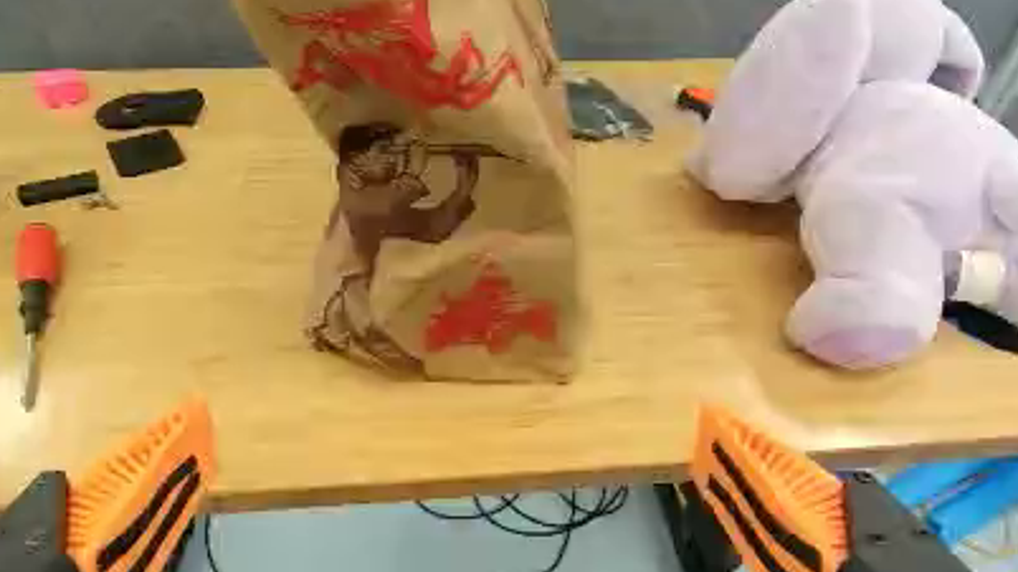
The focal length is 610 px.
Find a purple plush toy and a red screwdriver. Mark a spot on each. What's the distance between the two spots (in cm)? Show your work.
Purple plush toy: pixel (844, 112), depth: about 42.9 cm
Red screwdriver: pixel (39, 244), depth: about 45.0 cm
Difference across the image: about 59.4 cm
Depth difference = 45.0 - 42.9 = 2.1 cm
Straight-line distance = sqrt(difference across the image^2 + depth difference^2) = sqrt(59.4^2 + 2.1^2) = 59.4 cm
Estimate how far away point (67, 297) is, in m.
0.441
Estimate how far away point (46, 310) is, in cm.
42.3
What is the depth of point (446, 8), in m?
0.234
